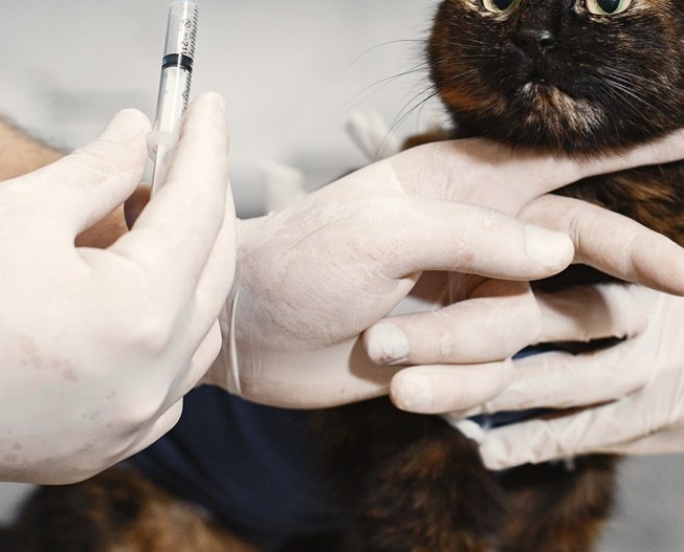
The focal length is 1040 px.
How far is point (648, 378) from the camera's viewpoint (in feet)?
3.19

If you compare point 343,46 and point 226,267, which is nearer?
point 226,267

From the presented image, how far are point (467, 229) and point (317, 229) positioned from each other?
116 millimetres

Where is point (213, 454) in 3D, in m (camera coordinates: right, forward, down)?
(-0.13, 1.05, 0.18)

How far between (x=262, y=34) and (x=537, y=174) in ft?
8.00

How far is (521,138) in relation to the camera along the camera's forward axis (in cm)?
84

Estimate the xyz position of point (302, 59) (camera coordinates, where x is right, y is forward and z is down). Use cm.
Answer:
(-12, 320, -67)

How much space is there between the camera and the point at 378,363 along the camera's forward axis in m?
0.86

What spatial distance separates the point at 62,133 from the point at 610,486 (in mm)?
2243

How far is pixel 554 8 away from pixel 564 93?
70 mm

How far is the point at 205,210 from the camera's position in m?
0.68

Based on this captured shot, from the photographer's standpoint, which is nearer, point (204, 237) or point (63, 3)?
point (204, 237)

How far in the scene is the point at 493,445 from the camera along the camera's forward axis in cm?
95

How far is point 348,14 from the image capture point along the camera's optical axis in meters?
3.19

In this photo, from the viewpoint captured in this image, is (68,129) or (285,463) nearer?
(285,463)

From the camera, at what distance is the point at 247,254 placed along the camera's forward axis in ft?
2.83

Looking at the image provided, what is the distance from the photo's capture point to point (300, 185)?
1.13 m

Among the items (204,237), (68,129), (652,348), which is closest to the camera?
(204,237)

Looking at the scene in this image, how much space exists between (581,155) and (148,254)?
1.28 feet

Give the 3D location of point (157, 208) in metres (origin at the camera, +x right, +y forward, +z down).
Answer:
(-0.12, 0.67, -0.04)

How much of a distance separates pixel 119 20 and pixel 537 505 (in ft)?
8.12

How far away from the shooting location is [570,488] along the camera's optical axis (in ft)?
3.45

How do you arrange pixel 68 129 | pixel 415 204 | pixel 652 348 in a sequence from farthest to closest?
pixel 68 129, pixel 652 348, pixel 415 204
